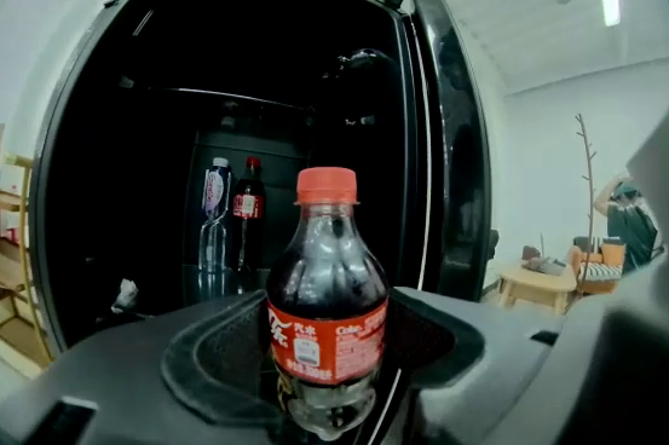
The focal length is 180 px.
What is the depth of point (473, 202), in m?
0.129
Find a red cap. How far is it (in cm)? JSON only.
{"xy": [317, 184], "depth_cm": 8.0}
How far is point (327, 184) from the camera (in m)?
0.079
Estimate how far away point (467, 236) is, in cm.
12.7
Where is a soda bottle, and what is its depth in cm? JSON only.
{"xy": [249, 190], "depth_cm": 35.6}
